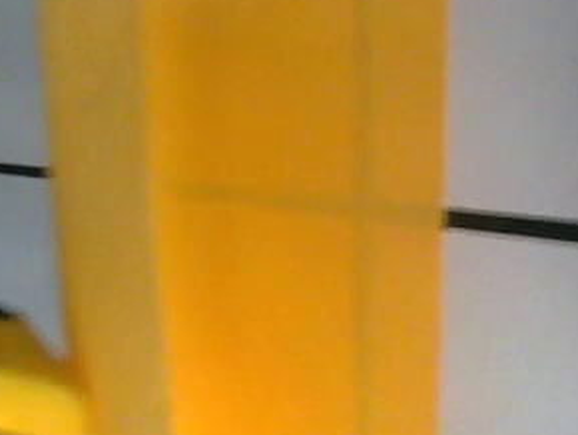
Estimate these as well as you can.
(1) How long would a straight line from the spot at pixel [325, 230] to the paper near [282, 294] be?
Solution: The distance is about 22 millimeters.
(2) What's the 3D distance the spot at pixel [18, 100] to the spot at pixel [517, 376]?
Solution: Looks like 201 millimeters.
(3) camera to the paper near [282, 294] distance pls
Solution: Roughly 186 millimeters from the viewpoint.
(4) How far from the camera would you say the spot at pixel [266, 300] is?
Solution: The depth is 190 millimeters.
(5) From the spot at pixel [293, 148], how far is the spot at pixel [337, 318]?
Solution: That's roughly 39 millimeters.
(6) Estimate the camera's range to the spot at pixel [517, 376].
Solution: It's 139 millimeters away.
(7) Say how much deeper the spot at pixel [18, 100] sits than the spot at pixel [345, 186].
Solution: The spot at pixel [18, 100] is farther by 110 millimeters.
